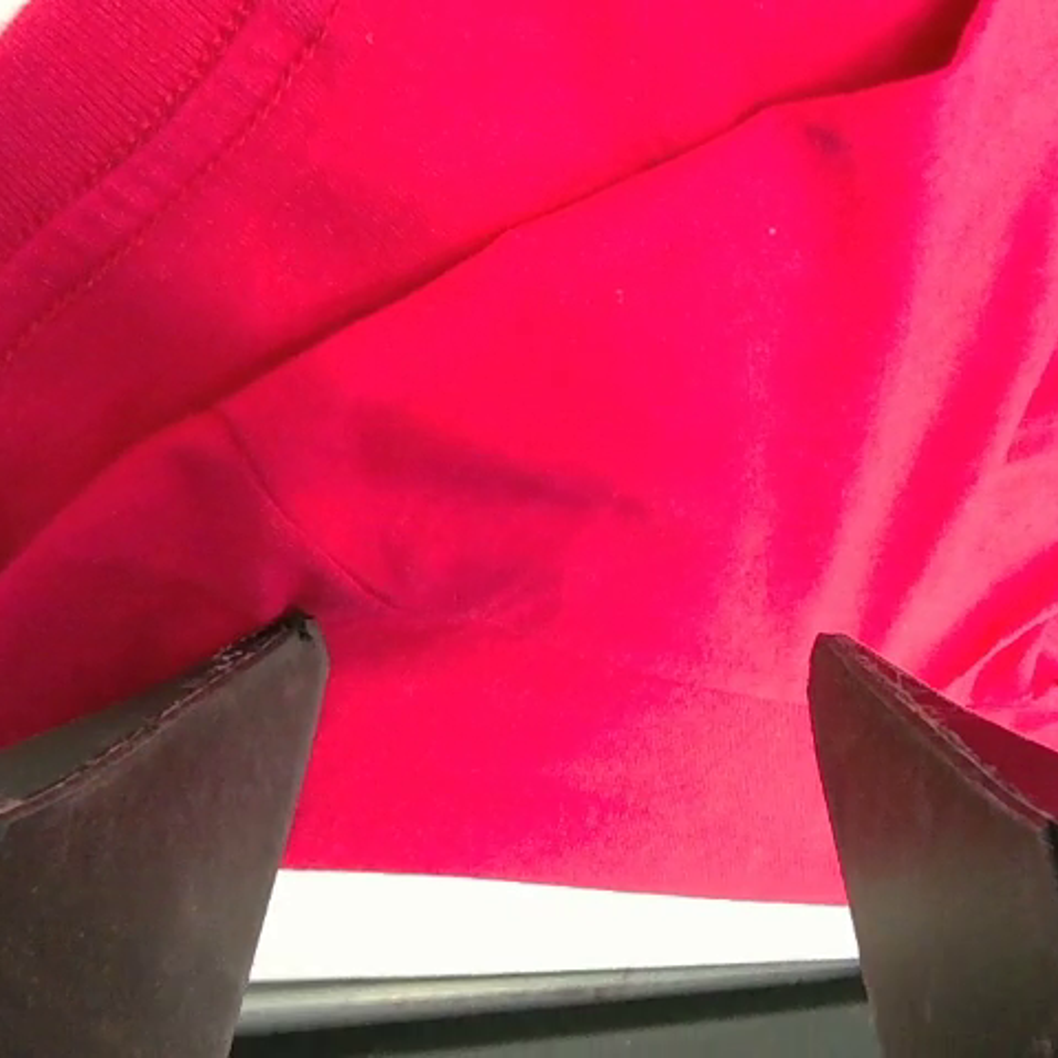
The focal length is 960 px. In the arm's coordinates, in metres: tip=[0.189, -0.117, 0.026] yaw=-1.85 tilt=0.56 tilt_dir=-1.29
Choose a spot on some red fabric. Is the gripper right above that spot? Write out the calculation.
Red fabric: at (624, 340)
Spot straight below the gripper: (523, 603)
Error right in the image ≈ 0.019 m
Error up in the image ≈ 0.041 m
Image right, in the arm's axes = (cos(yaw), sin(yaw)) = (cos(-1.85), sin(-1.85)) = (-0.276, -0.961)
Image up, in the arm's axes = (-sin(yaw), cos(yaw)) = (0.961, -0.276)
Move = error right · image right + error up · image up = 0.019 · (-0.276, -0.961) + 0.041 · (0.961, -0.276) = (0.034, -0.030) m
Target = tip + move = (0.189, -0.117) + (0.034, -0.030) = (0.223, -0.147) m
Distance to move = √(0.034² + (-0.030)²) = 0.045 m
Lined up (within 0.02 m)? 0.045 ≥ 0.02, so no
